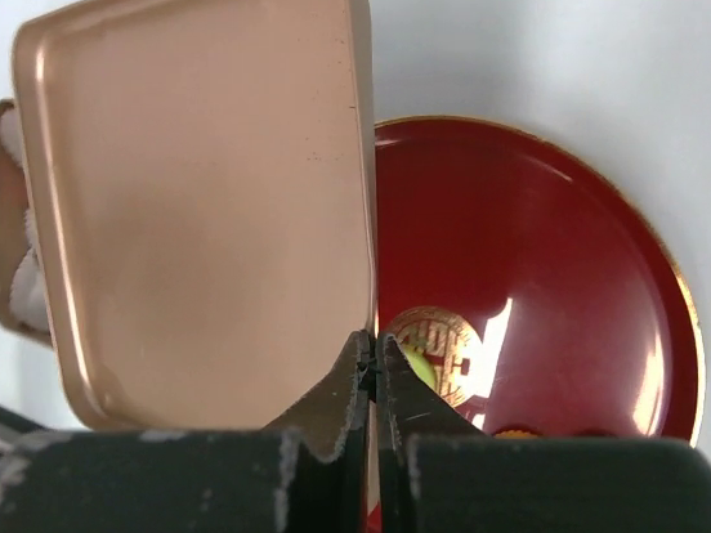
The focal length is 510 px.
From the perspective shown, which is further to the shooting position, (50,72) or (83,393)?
(83,393)

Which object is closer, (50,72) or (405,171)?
(50,72)

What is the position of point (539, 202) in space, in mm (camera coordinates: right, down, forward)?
(106, -37, 288)

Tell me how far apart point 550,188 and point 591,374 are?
11.1 centimetres

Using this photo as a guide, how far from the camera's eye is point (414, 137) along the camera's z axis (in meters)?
0.31

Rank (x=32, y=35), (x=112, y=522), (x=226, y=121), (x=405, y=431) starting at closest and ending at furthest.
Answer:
(x=112, y=522) < (x=405, y=431) < (x=226, y=121) < (x=32, y=35)

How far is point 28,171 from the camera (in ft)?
0.75

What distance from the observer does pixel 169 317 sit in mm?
214

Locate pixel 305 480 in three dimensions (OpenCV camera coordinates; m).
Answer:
(-0.004, 0.017, 0.040)

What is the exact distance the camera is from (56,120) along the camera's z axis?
230 mm

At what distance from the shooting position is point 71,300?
24.8cm

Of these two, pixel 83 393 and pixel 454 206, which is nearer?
pixel 83 393

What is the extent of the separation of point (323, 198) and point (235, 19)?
6.5 centimetres

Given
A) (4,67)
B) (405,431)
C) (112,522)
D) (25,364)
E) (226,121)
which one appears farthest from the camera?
(25,364)

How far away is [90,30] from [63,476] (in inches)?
8.80

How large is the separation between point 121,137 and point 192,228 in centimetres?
5.1

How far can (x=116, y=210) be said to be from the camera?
22.0 centimetres

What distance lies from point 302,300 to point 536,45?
0.688 ft

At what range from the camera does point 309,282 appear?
175 millimetres

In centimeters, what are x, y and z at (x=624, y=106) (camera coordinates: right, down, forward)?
(14.5, -8.7, 26.7)

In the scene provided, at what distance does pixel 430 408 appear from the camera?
0.09m

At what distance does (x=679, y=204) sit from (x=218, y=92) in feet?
0.78

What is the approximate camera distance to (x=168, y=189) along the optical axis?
200 mm
